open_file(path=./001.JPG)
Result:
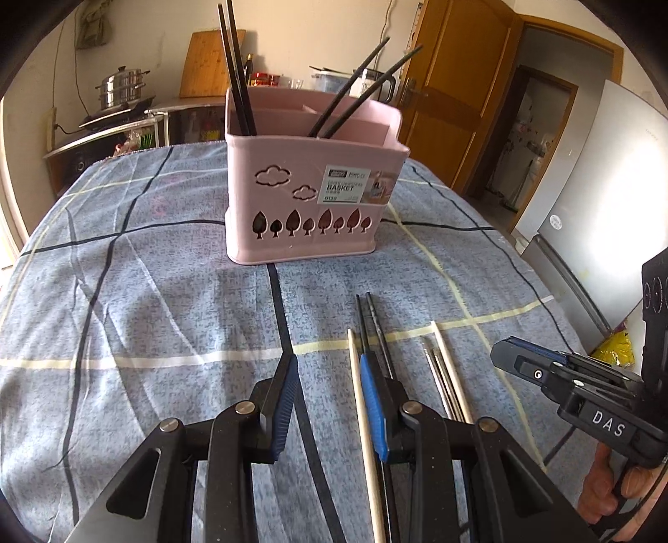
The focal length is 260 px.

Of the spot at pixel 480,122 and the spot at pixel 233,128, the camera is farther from the spot at pixel 480,122.
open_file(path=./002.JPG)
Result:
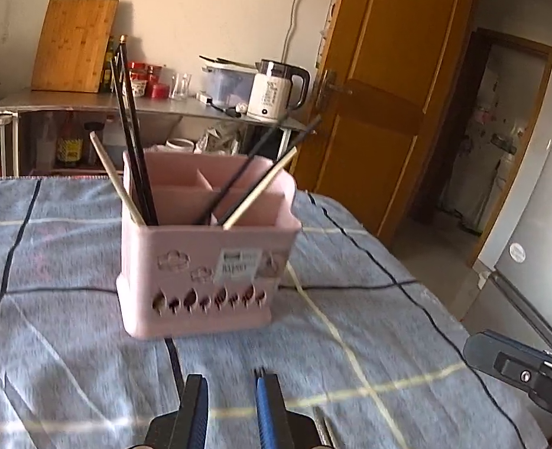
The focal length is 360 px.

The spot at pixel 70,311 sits 28.7 cm from the camera.
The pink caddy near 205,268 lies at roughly 29.3 cm from the camera.
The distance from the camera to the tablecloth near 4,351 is 22.3 cm.
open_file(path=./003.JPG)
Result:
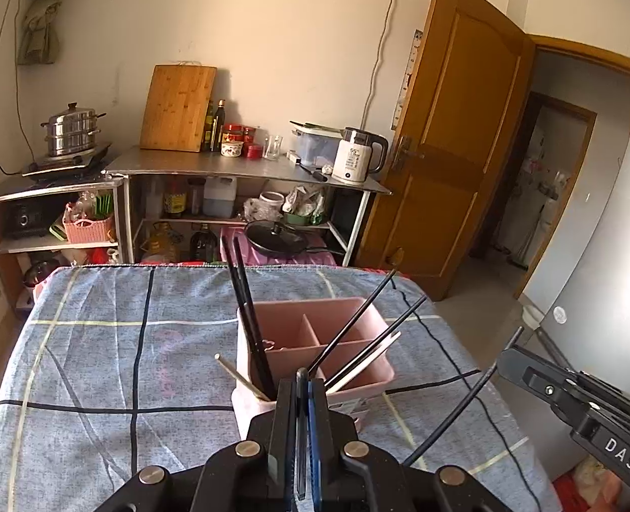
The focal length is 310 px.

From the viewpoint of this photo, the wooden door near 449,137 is 141.3 cm away.
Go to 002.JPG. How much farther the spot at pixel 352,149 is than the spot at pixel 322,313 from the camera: 128.8 cm.
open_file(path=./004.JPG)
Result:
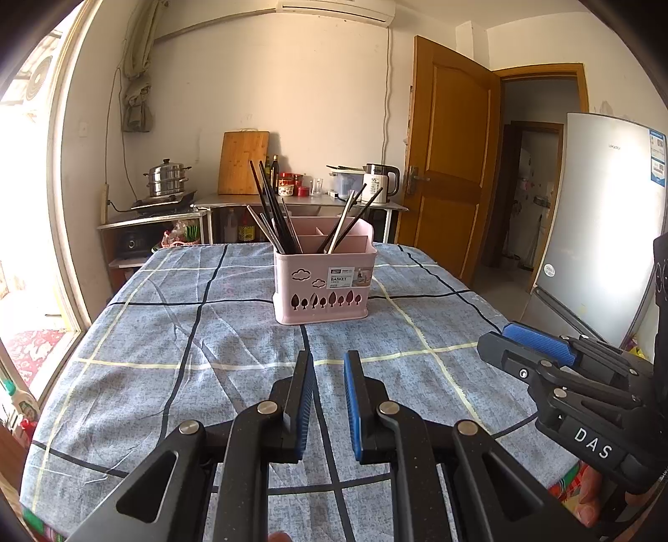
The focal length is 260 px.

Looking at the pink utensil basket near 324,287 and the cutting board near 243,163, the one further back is the cutting board.
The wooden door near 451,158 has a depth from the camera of 140.3 cm.
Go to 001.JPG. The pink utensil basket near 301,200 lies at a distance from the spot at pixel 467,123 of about 171.1 cm.
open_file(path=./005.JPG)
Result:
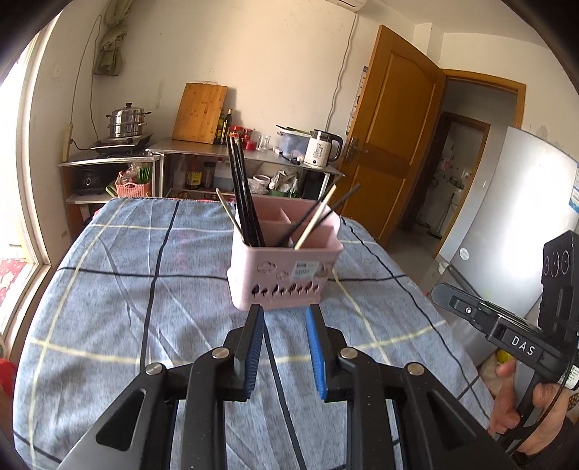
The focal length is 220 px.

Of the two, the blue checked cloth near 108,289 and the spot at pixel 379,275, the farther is the spot at pixel 379,275.
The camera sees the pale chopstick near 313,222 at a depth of 27.9 cm.
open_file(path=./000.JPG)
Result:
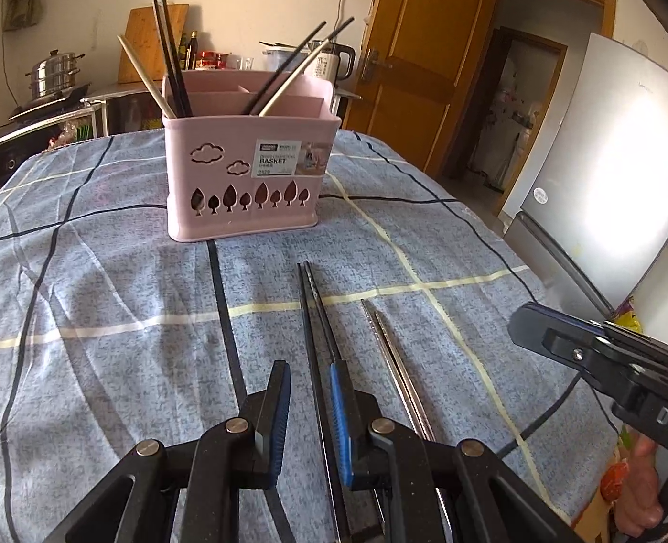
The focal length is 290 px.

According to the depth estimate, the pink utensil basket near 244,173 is 22.4 cm from the camera.
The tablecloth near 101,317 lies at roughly 15.3 cm from the camera.
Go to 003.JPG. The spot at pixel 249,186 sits 162.6 cm from the camera.
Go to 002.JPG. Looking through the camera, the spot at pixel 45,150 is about 130.3 cm away.
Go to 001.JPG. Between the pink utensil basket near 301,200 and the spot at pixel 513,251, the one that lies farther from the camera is the spot at pixel 513,251.
